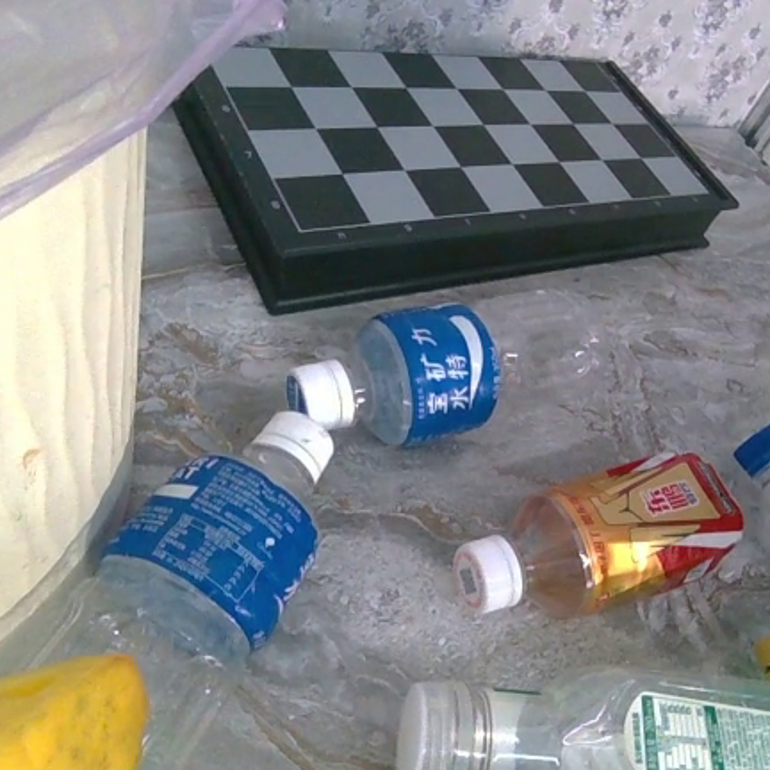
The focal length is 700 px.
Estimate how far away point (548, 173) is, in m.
0.461
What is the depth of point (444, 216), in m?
0.400
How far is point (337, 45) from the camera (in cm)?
47.5
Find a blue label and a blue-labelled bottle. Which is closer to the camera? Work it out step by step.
Blue label: pixel (220, 526), depth ≈ 23.3 cm
Blue-labelled bottle: pixel (426, 373), depth ≈ 30.5 cm
Depths: 23.3 < 30.5
Closer: blue label
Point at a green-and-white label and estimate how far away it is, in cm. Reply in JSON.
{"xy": [683, 740], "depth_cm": 24.8}
